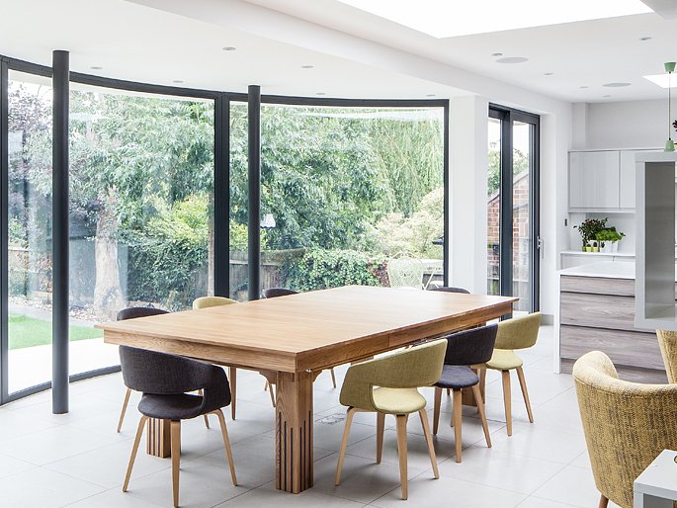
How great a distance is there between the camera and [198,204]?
24.1 feet

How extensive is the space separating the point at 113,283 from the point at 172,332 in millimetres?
2594

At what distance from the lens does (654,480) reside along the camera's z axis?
188 cm

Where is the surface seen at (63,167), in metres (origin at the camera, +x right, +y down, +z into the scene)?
(-1.89, -0.59, 5.52)

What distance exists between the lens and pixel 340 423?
5384 millimetres

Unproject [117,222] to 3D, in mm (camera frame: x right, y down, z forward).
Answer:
(-1851, -260, 6724)

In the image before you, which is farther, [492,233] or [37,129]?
[492,233]

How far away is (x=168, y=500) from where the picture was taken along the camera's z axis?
392 centimetres

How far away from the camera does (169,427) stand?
15.2ft

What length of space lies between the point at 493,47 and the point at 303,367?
374cm

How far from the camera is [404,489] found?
4002mm

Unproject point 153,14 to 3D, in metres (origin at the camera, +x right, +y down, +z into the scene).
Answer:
(-1.06, -1.37, 4.59)

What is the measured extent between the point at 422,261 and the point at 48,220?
421 cm

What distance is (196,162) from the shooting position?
7.30 m

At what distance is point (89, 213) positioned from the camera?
6.47 m

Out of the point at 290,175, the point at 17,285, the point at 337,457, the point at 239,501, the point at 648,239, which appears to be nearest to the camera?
the point at 648,239

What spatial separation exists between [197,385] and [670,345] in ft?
9.03

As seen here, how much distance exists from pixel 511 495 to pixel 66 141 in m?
3.69

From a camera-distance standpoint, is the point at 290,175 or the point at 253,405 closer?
the point at 253,405

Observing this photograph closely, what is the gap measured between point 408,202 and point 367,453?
15.0 ft

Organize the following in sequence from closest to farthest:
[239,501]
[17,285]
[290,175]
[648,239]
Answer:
[648,239] < [239,501] < [17,285] < [290,175]

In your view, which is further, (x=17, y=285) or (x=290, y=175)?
(x=290, y=175)

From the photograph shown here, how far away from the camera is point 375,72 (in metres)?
6.64
